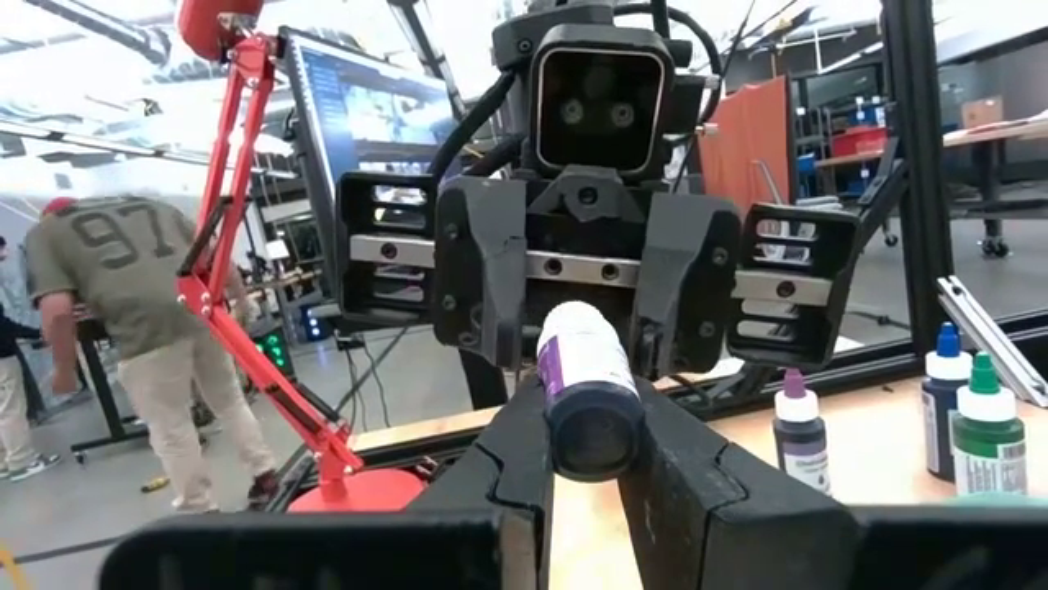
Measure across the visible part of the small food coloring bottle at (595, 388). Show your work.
Actual span ≈ 1.5 cm
Edges: (547, 397), (632, 383)
Apparent span = sqrt((632 - 547)^2 + (397 - 383)^2) = 86 px
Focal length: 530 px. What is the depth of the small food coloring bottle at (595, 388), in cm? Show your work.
Distance = focal length * actual span / apparent span = 530 * 1.5 / 86 = 9.2 cm
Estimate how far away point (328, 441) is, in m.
0.486
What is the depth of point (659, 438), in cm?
7.8
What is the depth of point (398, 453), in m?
0.606
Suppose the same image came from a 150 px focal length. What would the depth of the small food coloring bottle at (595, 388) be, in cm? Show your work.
Distance = focal length * actual span / apparent span = 150 * 1.5 / 86 = 2.6 cm
